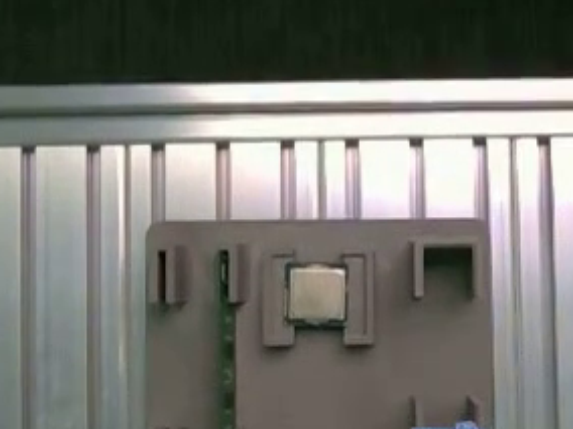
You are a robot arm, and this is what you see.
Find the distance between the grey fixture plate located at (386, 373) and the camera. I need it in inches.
18.6 in
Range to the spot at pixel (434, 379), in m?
0.469 m
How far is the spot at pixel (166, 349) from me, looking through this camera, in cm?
49.1 cm
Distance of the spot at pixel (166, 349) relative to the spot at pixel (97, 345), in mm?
44 mm
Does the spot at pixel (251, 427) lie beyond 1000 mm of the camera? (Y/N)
N
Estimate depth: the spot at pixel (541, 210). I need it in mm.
479 mm
